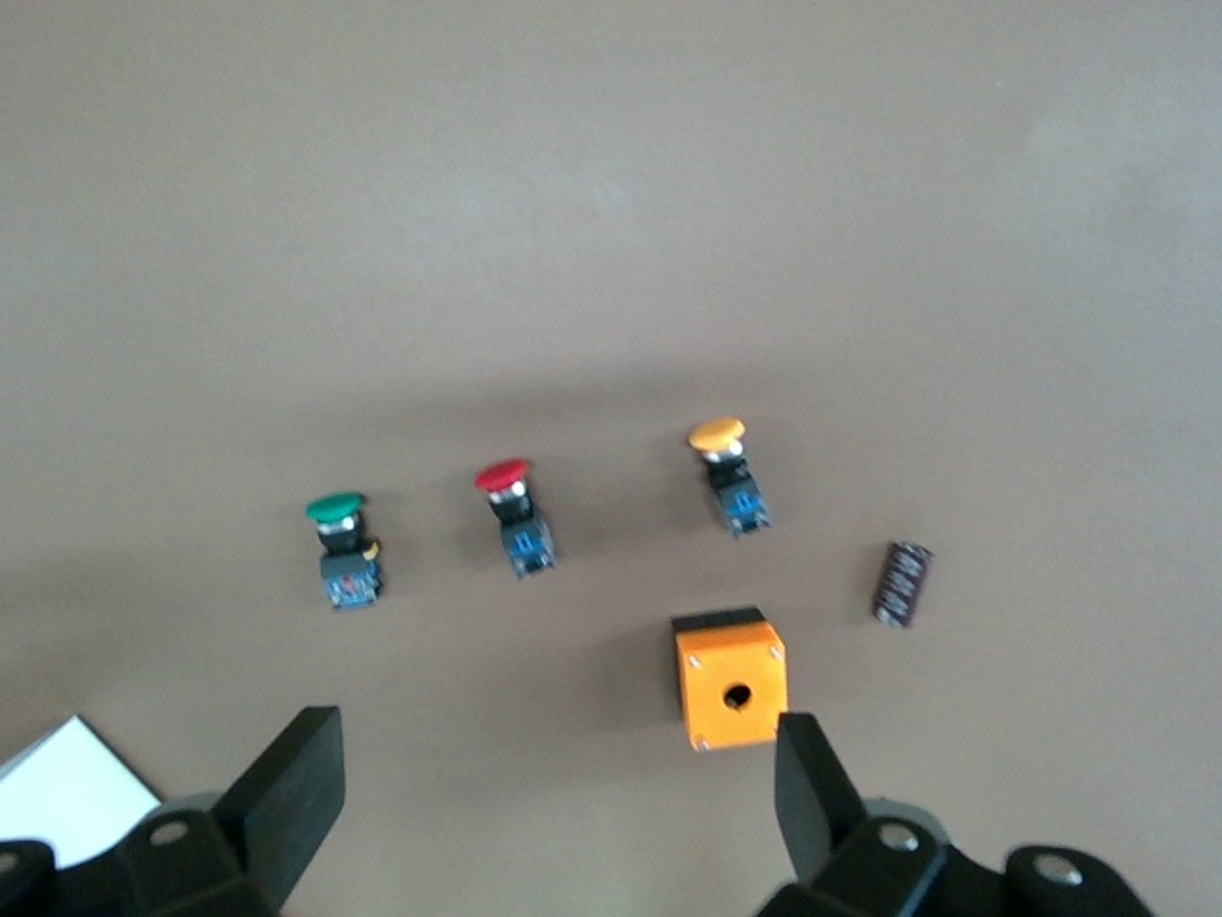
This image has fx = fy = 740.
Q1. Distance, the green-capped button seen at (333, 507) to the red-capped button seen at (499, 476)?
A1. Roughly 11.9cm

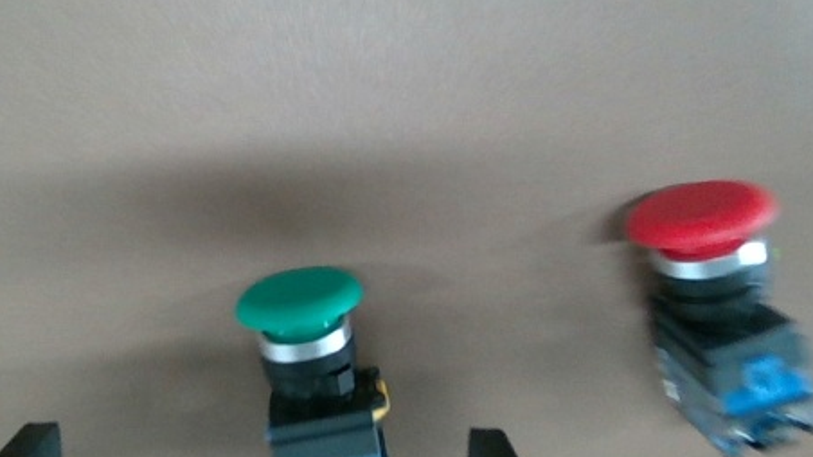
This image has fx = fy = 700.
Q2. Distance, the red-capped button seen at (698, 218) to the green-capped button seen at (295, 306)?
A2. Roughly 12.1cm

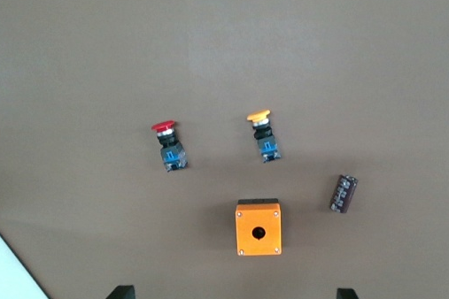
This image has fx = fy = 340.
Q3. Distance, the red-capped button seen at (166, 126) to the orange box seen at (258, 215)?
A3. Roughly 20.4cm

